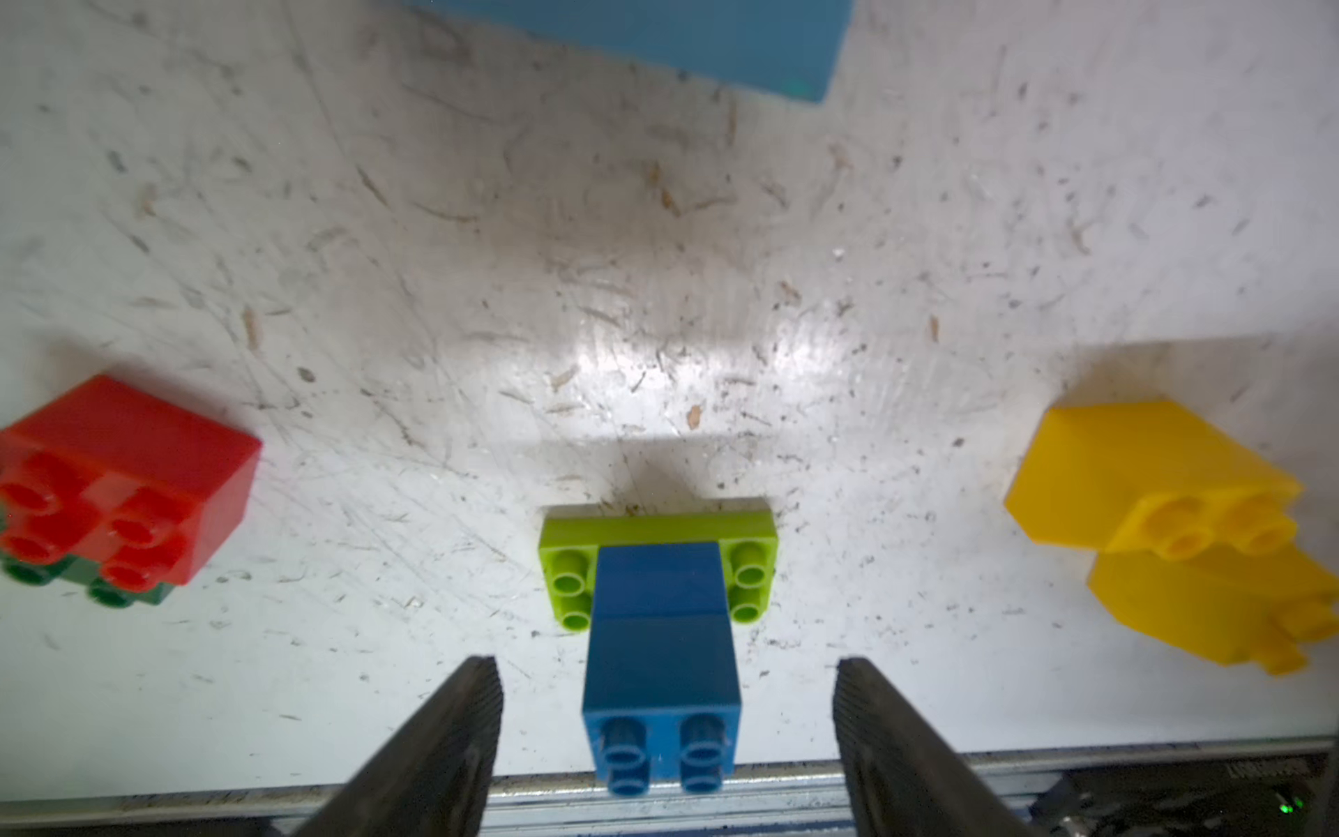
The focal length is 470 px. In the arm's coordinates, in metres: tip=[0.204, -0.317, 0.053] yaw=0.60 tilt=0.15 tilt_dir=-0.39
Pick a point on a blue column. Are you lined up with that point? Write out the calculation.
Blue column: at (662, 637)
Spot straight below the gripper: (667, 681)
Offset right in the image ≈ -0.001 m
Offset up in the image ≈ 0.003 m
Image right, in the arm's axes = (cos(yaw), sin(yaw)) = (cos(0.60), sin(0.60)) = (0.825, 0.565)
Image up, in the arm's axes = (-sin(yaw), cos(yaw)) = (-0.565, 0.825)
Move = offset right × image right + offset up × image up = -0.001 × (0.825, 0.565) + 0.003 × (-0.565, 0.825) = (-0.003, 0.002) m
Target = tip + move = (0.204, -0.317) + (-0.003, 0.002) = (0.201, -0.315) m
Distance to move = √((-0.003)² + 0.002²) = 0.004 m
Lined up (within 0.02 m)? 0.004 < 0.02, so yes
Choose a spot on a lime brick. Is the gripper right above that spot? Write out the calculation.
Lime brick: at (750, 573)
Spot straight below the gripper: (667, 681)
Offset right in the image ≈ 0.025 m
Offset up in the image ≈ -0.008 m (as if seen from straight overhead; perspective puts the point's pixel above the landing spot)
Image right, in the arm's axes = (cos(yaw), sin(yaw)) = (cos(0.60), sin(0.60)) = (0.825, 0.565)
Image up, in the arm's axes = (-sin(yaw), cos(yaw)) = (-0.565, 0.825)
Move = offset right × image right + offset up × image up = 0.025 × (0.825, 0.565) + (-0.008) × (-0.565, 0.825) = (0.025, 0.008) m
Target = tip + move = (0.204, -0.317) + (0.025, 0.008) = (0.229, -0.309) m
Distance to move = √(0.025² + 0.008²) = 0.026 m
Lined up (within 0.02 m)? 0.026 ≥ 0.02, so no
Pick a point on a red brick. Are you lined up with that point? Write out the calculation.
Red brick: at (130, 463)
Spot straight below the gripper: (667, 681)
Offset right in the image ≈ -0.104 m
Offset up in the image ≈ 0.037 m
Image right, in the arm's axes = (cos(yaw), sin(yaw)) = (cos(0.60), sin(0.60)) = (0.825, 0.565)
Image up, in the arm's axes = (-sin(yaw), cos(yaw)) = (-0.565, 0.825)
Move = offset right × image right + offset up × image up = -0.104 × (0.825, 0.565) + 0.037 × (-0.565, 0.825) = (-0.107, -0.028) m
Target = tip + move = (0.204, -0.317) + (-0.107, -0.028) = (0.097, -0.345) m
Distance to move = √((-0.107)² + (-0.028)²) = 0.111 m
Lined up (within 0.02 m)? 0.111 ≥ 0.02, so no
